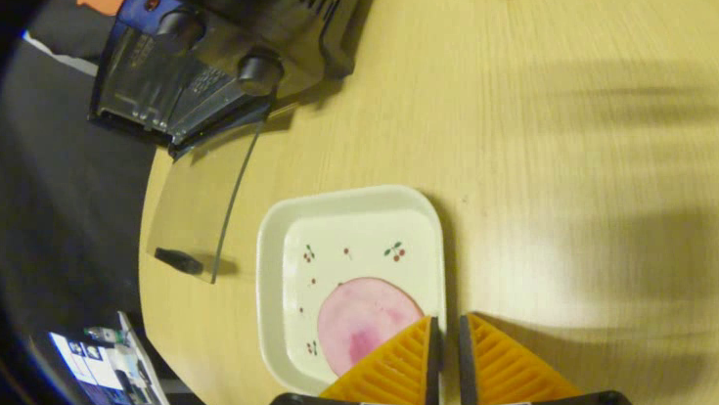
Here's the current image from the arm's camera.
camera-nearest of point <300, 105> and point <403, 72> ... Point <403, 72>
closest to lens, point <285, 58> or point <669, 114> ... Point <669, 114>
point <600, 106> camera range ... 10.8 cm
